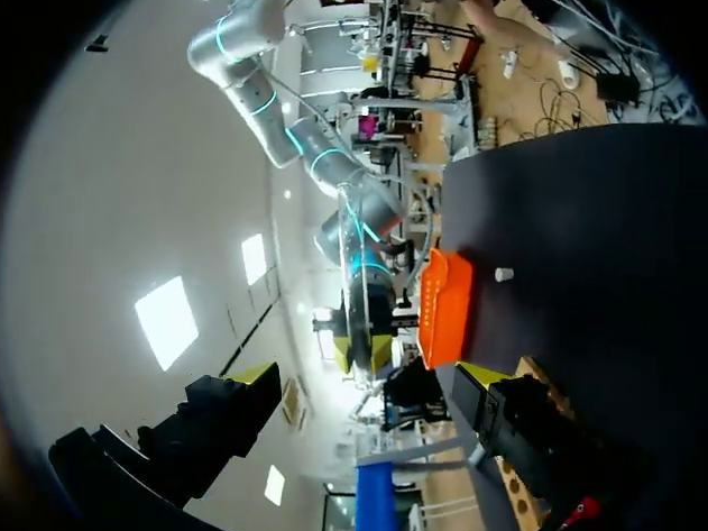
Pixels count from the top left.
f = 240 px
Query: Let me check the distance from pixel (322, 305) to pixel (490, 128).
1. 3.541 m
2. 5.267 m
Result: 2.
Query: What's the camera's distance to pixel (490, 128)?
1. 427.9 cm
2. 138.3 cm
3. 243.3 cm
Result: 2.
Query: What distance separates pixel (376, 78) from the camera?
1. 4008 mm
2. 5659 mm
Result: 1.
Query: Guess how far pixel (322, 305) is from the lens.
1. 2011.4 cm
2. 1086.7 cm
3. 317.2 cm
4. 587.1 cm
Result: 4.
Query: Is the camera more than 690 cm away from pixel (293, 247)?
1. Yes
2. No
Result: 2.
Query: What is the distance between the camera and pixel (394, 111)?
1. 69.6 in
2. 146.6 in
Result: 2.
